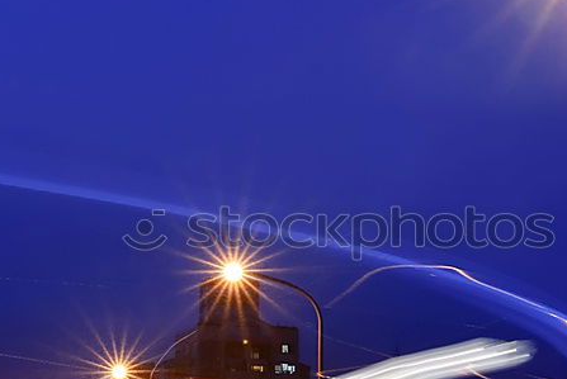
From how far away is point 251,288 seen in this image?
166 feet

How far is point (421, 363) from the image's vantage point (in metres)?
29.7

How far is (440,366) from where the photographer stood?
29507mm

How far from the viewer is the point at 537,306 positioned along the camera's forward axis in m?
27.3
